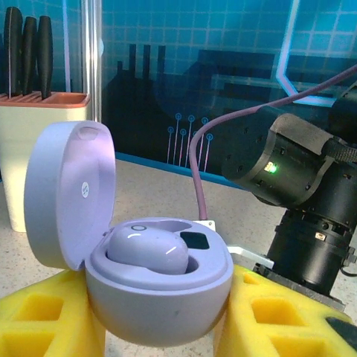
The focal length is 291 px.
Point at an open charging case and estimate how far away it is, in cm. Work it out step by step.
Pixel: (155, 308)
Opposite edges: (30, 156), (212, 329)
Apparent size = sqrt((212 - 30)**2 + (329 - 156)**2) = 251 px
Actual size ~ 5.7 cm
Depth = focal length * actual size / apparent size = 291 * 5.7 / 251 = 6.6 cm
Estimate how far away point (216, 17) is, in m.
0.650
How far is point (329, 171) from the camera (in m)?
0.240
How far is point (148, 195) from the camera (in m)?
0.611
